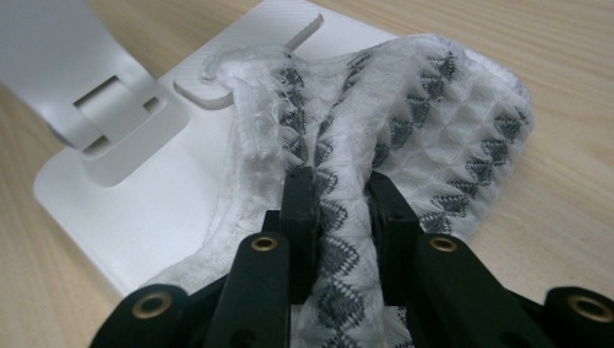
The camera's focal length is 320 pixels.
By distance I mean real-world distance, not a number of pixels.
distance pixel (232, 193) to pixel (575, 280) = 12 centimetres.
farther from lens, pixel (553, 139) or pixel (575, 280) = Pixel (553, 139).
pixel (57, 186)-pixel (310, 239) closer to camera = Pixel (310, 239).
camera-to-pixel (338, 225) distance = 7 centimetres.
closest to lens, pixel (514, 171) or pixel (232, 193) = Pixel (232, 193).
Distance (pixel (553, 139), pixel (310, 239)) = 13 centimetres.
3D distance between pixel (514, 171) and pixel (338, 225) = 10 centimetres.
